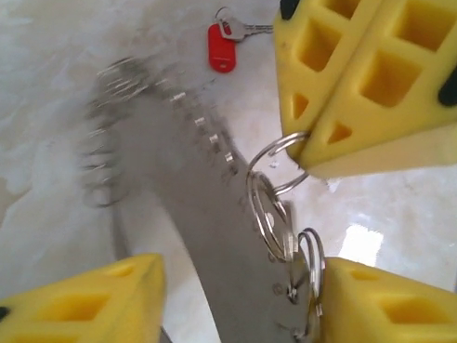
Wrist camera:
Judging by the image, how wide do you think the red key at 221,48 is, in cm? 2.2cm
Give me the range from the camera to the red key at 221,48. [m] 0.292m
